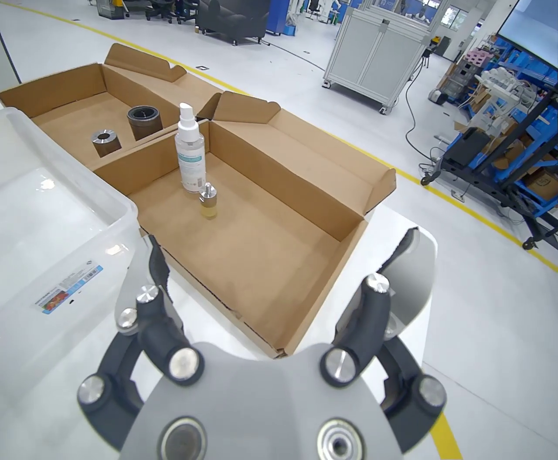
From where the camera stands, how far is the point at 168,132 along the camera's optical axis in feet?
1.116

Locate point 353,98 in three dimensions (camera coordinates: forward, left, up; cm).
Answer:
(273.0, -113.7, 169.1)

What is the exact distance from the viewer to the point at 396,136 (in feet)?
7.273

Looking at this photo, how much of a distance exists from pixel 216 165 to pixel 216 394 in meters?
0.398

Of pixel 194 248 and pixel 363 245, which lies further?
pixel 363 245

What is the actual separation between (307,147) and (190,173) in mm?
302

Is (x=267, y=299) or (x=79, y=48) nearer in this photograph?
(x=267, y=299)

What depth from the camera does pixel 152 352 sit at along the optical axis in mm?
66

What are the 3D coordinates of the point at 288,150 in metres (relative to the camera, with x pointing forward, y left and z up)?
(0.417, -0.036, 0.146)

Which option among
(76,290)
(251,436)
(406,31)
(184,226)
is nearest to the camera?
(251,436)

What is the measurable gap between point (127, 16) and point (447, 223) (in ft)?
17.612

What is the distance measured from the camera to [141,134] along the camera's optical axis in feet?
1.157

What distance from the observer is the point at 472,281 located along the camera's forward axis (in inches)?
47.25

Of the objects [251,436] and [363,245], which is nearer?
[251,436]

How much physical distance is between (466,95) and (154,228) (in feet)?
18.863

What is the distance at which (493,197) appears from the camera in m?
1.703

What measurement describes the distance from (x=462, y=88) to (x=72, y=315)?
5.683 meters

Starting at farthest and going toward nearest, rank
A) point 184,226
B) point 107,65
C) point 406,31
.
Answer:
point 406,31, point 107,65, point 184,226

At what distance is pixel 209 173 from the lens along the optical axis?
1.283 feet

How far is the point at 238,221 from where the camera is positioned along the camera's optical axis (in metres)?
0.342

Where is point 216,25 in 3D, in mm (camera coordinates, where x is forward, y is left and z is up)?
(3086, 819, 3107)

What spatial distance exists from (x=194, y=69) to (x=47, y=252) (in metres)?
2.718

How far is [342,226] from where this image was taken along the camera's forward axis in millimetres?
337
